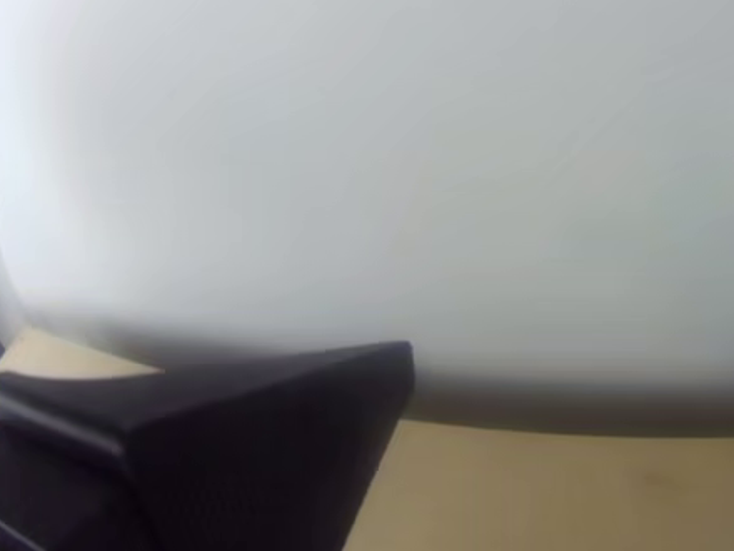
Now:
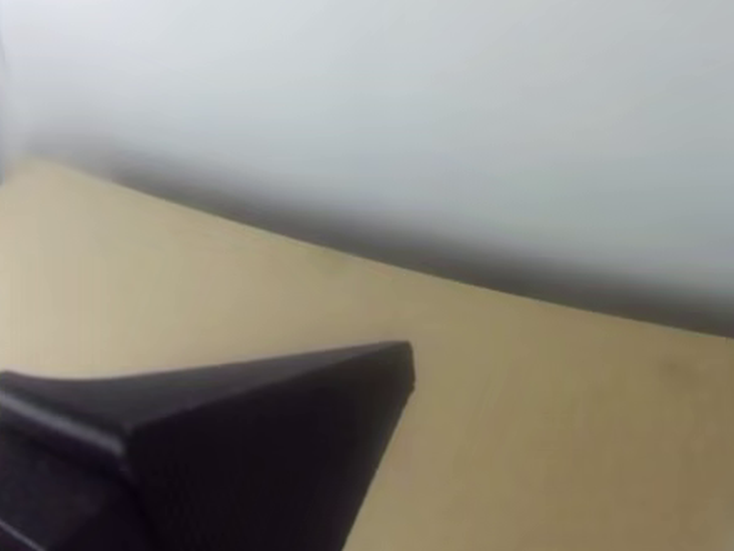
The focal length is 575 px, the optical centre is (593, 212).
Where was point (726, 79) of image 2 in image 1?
[662, 181]
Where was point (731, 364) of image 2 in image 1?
[719, 465]
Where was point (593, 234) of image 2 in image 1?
[567, 350]
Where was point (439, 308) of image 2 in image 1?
[423, 450]
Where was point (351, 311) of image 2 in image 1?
hidden
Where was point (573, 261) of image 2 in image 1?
[554, 377]
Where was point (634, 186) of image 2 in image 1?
[596, 299]
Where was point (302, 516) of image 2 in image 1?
on the gripper
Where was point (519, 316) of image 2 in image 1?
[500, 448]
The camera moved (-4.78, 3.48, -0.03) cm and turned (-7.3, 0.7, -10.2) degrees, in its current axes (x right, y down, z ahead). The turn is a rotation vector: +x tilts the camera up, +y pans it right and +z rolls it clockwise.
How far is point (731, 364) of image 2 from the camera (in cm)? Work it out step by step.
In image 1: (719, 465)
Lens distortion: too large to triangulate
Estimated depth ≈ 42.5 cm
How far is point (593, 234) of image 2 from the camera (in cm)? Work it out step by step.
In image 1: (567, 350)
Lens distortion: small
Without the rotation = (567, 350) rotated by (7.3, -0.7, 10.2) degrees = (543, 268)
Parallax in x = 543 - 593 = -50 px
Pixels from centre = 543 - 593 = -50 px
Depth = (focal length · move right - pixels from centre · move ahead) / parallax = (575 · (-4.78) - (-50) · (-0.03)) / (-50) = (-2748.5 - 1.5) / (-50) = -2750 / (-50) = 55.0 cm
